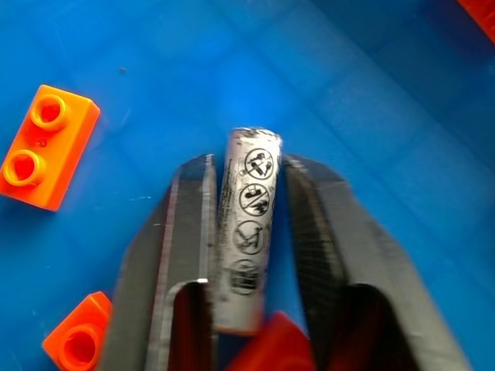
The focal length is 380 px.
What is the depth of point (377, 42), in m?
0.11
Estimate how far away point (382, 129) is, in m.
0.10
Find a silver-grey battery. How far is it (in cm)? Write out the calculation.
Position in the image: (246, 217)
Edge pixels: (233, 333), (256, 127)
Size in the image = √((256 − 233)² + (333 − 127)²) = 207 px
Real size ≈ 4.9 cm
Distance from the camera = focal length × real size / size in the image = 380 × 4.9 / 207 = 9.0 cm
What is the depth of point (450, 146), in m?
0.10
